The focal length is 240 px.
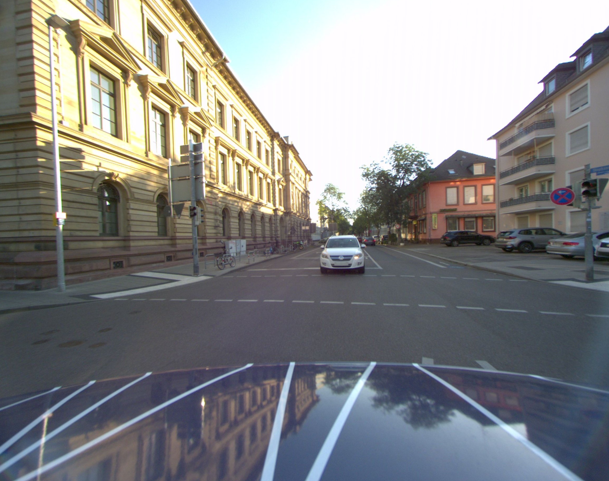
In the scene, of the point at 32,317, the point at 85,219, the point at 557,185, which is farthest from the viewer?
the point at 557,185

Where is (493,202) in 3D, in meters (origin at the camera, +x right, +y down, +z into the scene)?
(23.39, -4.70, 31.13)

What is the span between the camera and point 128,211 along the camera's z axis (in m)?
11.0

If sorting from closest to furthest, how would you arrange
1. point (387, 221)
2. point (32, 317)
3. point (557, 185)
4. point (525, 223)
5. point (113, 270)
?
point (32, 317), point (113, 270), point (557, 185), point (525, 223), point (387, 221)

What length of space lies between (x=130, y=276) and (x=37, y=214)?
13.4 feet

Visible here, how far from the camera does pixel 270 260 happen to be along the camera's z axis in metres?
18.3

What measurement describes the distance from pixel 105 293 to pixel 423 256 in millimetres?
19497

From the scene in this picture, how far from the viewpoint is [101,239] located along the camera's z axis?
1013 cm

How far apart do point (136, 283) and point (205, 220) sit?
27.2 ft

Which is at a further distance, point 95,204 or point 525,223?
point 525,223

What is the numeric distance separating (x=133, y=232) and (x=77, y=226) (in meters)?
2.42

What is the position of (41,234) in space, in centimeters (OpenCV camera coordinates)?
(-902, -20, 772)

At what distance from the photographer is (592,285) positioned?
785cm

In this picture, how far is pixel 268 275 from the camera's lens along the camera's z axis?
11344 mm

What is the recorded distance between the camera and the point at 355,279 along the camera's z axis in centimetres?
920

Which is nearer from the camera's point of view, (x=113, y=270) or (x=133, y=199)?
(x=113, y=270)

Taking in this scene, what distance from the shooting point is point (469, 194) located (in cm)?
3170

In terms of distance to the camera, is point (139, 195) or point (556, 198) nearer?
point (556, 198)

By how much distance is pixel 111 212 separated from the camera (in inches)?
432

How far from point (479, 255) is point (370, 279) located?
38.6 ft

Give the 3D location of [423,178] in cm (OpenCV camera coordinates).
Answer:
(1472, -771, 3077)

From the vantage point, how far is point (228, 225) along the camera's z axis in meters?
21.4

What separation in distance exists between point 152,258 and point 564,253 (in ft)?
66.2
